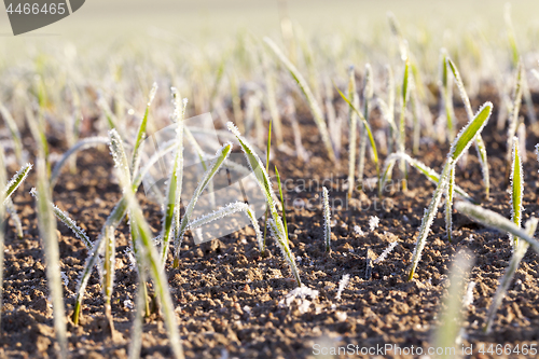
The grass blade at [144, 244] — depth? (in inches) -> 7.6 inches
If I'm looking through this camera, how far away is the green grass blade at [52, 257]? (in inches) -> 7.1 inches
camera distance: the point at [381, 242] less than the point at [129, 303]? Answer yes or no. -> No
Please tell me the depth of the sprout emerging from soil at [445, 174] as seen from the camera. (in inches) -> 9.4 inches
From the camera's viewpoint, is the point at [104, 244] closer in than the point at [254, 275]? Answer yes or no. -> Yes
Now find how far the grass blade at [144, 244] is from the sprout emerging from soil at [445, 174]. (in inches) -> 5.1 inches
